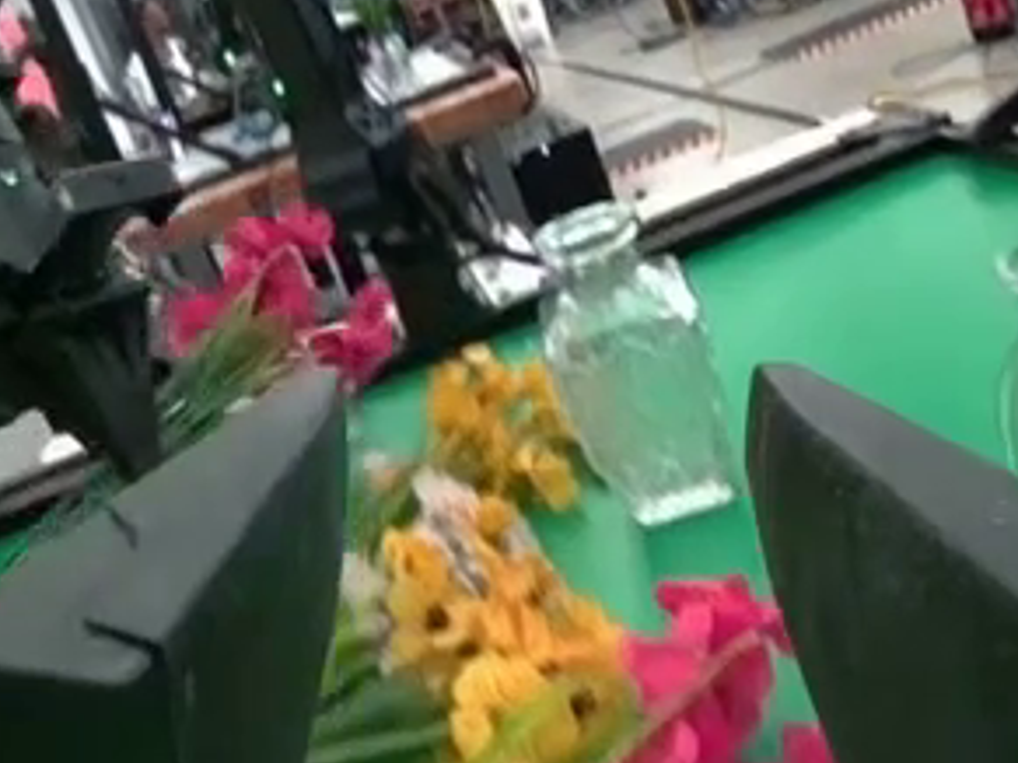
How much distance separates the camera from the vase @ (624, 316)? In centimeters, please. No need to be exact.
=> It's 46 cm away.
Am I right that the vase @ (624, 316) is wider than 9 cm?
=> nope
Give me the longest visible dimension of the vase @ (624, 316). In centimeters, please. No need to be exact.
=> Roughly 14 cm.
